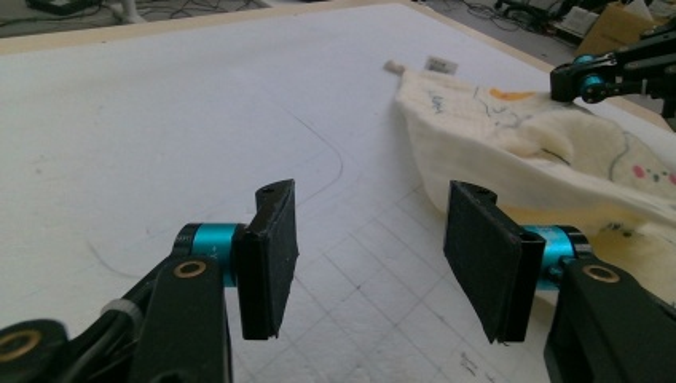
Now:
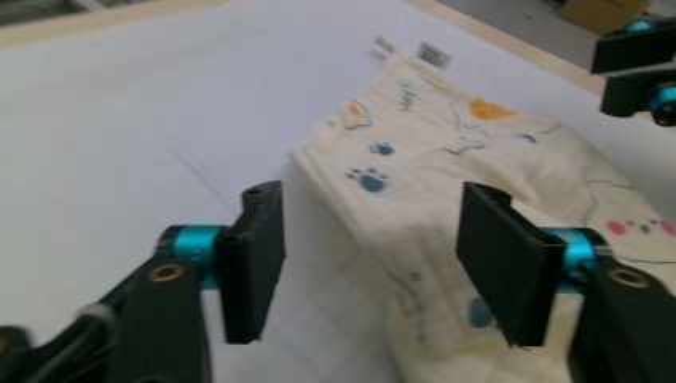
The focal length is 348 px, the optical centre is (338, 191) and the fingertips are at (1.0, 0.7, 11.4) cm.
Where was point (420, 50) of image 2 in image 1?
[427, 63]
